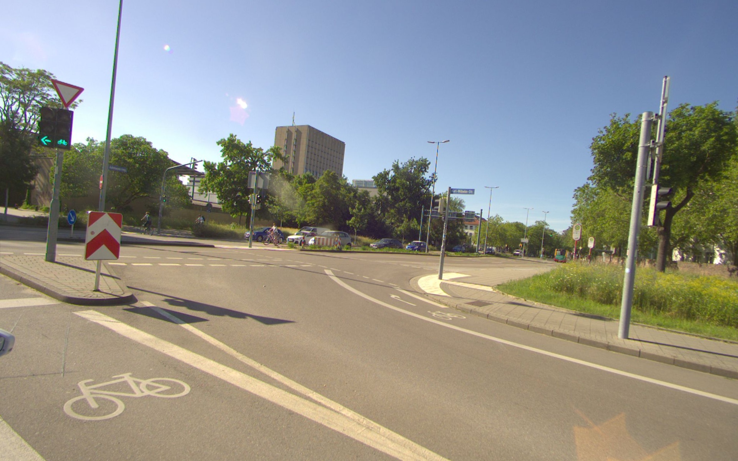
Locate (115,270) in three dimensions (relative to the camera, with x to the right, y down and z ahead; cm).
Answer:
(-603, 67, 898)

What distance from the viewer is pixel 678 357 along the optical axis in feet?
22.8

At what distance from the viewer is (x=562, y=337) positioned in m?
7.97

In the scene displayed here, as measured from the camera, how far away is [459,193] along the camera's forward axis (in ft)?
48.0

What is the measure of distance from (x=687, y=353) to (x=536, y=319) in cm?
283

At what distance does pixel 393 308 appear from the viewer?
8.94m

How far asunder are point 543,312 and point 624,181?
16.5 metres

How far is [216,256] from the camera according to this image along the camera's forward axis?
50.3 feet

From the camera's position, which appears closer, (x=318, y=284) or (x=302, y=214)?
(x=318, y=284)

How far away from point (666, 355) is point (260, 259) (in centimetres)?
1334

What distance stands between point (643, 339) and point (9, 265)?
13.0 meters

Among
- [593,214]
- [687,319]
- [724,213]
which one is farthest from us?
[593,214]

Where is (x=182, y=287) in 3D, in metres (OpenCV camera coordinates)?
(-4.03, 0.95, 8.13)

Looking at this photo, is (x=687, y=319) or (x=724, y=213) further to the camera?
(x=724, y=213)

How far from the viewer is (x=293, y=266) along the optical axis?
1411 cm

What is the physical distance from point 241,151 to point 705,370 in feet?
155

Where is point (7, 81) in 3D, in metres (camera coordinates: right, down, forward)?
(-43.74, -18.43, 45.62)

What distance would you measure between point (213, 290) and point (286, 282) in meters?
2.47

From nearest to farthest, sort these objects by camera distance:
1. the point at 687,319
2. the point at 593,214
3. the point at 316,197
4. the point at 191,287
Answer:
the point at 191,287 → the point at 687,319 → the point at 593,214 → the point at 316,197

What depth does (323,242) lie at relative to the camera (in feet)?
89.9

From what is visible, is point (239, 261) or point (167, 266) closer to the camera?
point (167, 266)

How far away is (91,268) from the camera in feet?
26.9

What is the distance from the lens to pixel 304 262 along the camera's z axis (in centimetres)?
1629
